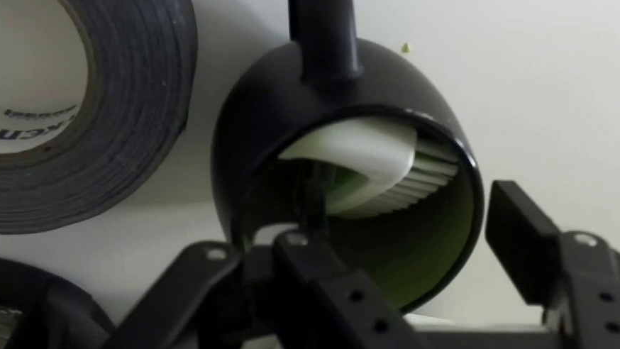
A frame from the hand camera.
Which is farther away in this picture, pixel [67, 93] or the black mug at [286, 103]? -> Pixel [67, 93]
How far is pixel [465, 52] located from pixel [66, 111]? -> 20.2 centimetres
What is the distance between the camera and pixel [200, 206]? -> 29.0 centimetres
